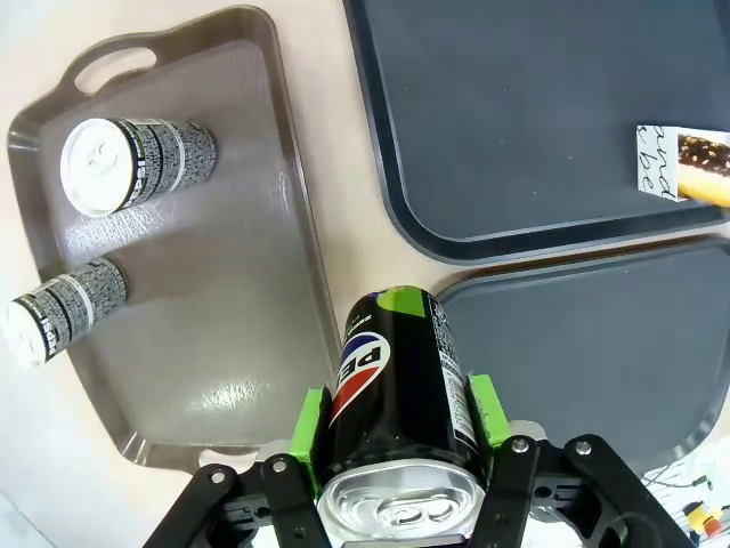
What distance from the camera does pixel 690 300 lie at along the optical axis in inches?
11.46

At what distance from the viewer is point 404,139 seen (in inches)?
10.70

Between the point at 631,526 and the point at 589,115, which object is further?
the point at 589,115

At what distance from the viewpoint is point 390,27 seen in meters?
0.245

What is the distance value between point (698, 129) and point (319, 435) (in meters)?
0.352

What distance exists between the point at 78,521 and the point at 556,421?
32.70 inches

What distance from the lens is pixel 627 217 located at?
0.900 ft

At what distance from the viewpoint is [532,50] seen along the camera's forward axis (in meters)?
0.241

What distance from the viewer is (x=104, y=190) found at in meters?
0.178

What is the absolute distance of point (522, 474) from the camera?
89 millimetres

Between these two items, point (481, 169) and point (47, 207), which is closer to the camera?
point (481, 169)

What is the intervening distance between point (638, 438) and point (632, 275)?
19.3cm

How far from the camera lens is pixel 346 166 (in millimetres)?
283

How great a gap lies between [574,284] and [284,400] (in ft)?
0.868

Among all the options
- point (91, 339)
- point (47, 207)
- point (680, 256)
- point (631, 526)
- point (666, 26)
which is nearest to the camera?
point (631, 526)

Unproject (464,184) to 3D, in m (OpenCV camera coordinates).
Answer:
(0.070, -0.066, 0.279)

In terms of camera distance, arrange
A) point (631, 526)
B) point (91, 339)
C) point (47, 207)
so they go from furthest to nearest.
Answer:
point (91, 339)
point (47, 207)
point (631, 526)

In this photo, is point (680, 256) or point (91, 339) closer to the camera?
point (680, 256)

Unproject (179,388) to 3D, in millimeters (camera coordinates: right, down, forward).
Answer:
(-179, 105, 363)

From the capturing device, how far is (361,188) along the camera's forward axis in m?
0.288

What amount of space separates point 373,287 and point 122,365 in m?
0.268

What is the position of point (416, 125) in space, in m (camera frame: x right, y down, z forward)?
(0.035, -0.105, 0.267)

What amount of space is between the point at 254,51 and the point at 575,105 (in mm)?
231
